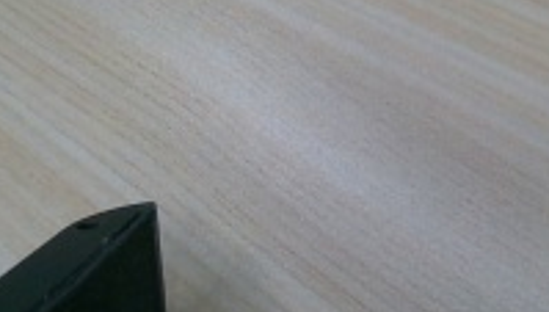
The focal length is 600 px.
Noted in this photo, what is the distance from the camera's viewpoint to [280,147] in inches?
4.60

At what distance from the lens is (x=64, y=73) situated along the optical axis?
0.438 ft

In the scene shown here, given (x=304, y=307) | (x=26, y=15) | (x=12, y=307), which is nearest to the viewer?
(x=12, y=307)

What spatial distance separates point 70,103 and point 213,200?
0.04 meters

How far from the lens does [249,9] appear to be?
136 millimetres

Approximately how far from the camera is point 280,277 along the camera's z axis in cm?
10.3

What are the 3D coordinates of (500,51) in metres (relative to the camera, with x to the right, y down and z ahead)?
(0.048, -0.022, 0.122)

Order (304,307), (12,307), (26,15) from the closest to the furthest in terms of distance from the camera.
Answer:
(12,307), (304,307), (26,15)

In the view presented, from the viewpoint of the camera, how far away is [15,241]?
0.375 feet

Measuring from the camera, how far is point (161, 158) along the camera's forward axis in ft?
0.39

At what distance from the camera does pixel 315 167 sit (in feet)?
0.37

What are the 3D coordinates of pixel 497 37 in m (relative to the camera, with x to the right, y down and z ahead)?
(0.048, -0.026, 0.124)

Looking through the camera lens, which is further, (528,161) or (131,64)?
(131,64)

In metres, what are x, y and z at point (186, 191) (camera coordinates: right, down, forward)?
(-0.016, 0.007, 0.115)

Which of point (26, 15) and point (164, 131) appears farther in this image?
point (26, 15)

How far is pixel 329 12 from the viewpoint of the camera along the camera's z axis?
133mm

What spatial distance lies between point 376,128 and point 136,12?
0.06 m

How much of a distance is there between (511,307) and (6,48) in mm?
116

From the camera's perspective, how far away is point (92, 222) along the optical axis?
3.09 inches

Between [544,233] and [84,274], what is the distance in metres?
0.07

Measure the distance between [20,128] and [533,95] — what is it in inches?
4.01

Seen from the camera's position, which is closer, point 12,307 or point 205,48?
point 12,307

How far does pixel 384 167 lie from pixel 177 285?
4.3 cm
